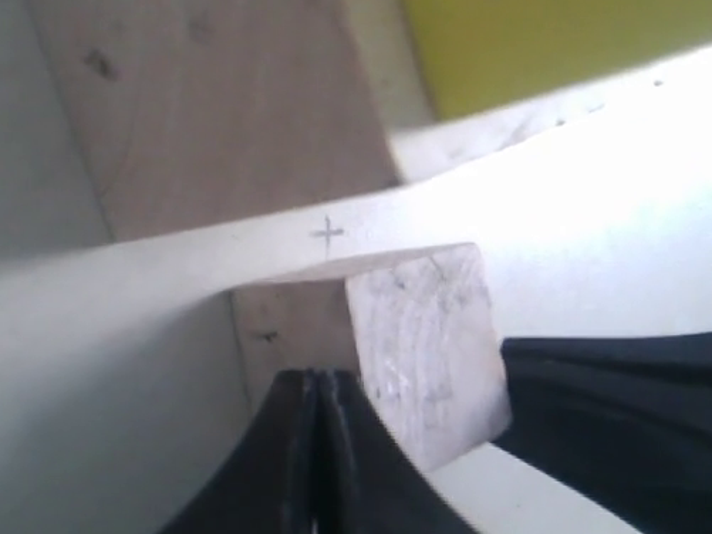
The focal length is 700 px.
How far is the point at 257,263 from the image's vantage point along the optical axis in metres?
0.15

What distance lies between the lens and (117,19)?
103mm

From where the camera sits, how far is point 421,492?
0.08m

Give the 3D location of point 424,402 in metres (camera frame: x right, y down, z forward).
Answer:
(0.012, 0.025, 0.130)

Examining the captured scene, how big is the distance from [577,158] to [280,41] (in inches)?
7.27

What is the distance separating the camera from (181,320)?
14.1 centimetres

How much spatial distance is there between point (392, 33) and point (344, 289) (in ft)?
0.18

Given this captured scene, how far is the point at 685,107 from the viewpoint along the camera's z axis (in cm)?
29.9

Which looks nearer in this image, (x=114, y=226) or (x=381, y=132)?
(x=381, y=132)

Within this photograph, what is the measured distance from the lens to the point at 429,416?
131 mm

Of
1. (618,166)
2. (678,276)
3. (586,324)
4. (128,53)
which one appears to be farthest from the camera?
(678,276)

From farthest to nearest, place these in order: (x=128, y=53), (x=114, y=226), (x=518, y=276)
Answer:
(x=518, y=276)
(x=114, y=226)
(x=128, y=53)

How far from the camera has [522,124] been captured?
87 millimetres

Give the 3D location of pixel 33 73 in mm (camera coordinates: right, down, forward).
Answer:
(-58, -35, 123)

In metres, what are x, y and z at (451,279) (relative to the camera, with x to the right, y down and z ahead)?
(0.018, 0.002, 0.136)

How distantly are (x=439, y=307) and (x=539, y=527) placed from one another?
11.5cm

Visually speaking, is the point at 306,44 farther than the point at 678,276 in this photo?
No

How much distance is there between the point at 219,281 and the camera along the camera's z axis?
14.7cm

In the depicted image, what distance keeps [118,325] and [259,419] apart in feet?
0.16

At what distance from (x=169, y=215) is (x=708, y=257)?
0.858 ft

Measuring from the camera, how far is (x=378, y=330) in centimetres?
12.4

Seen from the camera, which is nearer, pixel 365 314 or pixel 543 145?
pixel 365 314

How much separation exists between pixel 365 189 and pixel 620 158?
0.21 m
